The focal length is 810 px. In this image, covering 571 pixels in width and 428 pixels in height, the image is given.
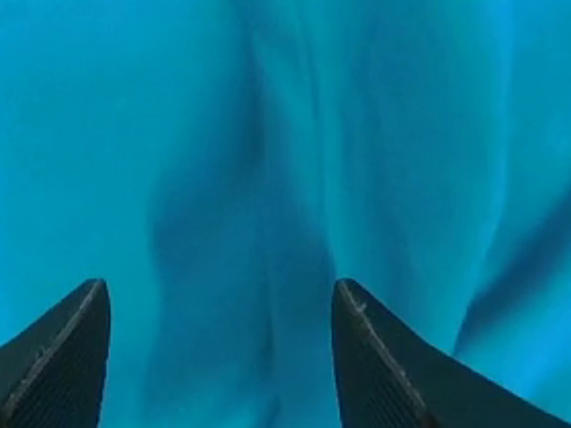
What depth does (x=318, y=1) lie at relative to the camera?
0.150 meters

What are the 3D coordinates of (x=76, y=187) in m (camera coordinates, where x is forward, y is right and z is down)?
(0.165, -0.044, -0.006)

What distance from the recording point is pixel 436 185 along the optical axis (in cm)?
15.8

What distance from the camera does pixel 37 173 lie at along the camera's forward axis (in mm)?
165

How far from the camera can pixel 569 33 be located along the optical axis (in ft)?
0.489

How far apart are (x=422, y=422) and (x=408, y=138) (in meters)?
0.081

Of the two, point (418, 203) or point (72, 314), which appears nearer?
point (72, 314)

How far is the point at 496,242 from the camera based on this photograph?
0.527 ft

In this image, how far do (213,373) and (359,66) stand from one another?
73 mm

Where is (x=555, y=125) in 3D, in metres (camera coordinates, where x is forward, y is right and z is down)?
(0.153, 0.050, -0.017)

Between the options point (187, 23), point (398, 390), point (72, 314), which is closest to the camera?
point (398, 390)

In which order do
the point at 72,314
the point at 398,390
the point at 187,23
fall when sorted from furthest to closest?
the point at 187,23 → the point at 72,314 → the point at 398,390

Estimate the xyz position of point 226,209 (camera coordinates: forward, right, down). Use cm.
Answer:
(16.5, -1.2, -0.1)

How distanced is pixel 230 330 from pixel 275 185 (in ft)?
0.113

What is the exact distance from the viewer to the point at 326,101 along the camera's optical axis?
0.155 m

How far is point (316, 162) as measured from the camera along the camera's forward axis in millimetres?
159

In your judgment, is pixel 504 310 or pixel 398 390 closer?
pixel 398 390

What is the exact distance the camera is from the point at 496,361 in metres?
0.165

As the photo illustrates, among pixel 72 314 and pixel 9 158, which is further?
pixel 9 158

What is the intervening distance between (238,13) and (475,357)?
0.083 m

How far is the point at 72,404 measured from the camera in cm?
11.2

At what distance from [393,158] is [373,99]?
12mm
